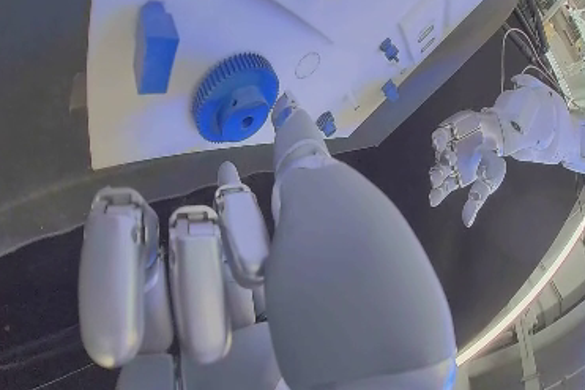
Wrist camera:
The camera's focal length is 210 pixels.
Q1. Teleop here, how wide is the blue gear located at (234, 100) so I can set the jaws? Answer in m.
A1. I'd put it at 0.045 m.

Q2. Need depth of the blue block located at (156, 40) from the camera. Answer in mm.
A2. About 55 mm.

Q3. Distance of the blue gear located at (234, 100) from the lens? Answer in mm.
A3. Its depth is about 115 mm.

